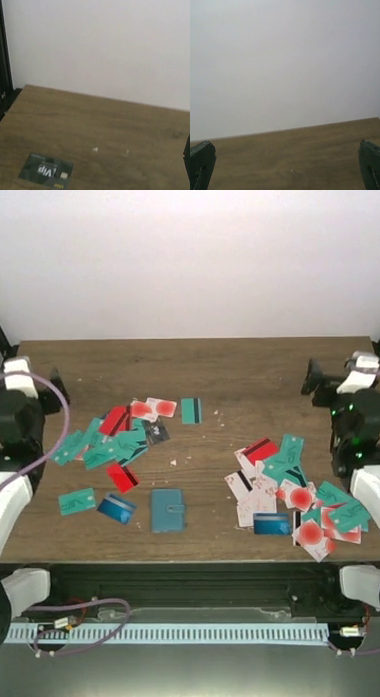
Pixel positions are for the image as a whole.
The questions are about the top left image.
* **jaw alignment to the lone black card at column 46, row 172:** left by 0.065 m, then down by 0.248 m
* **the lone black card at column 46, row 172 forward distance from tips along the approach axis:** 0.195 m
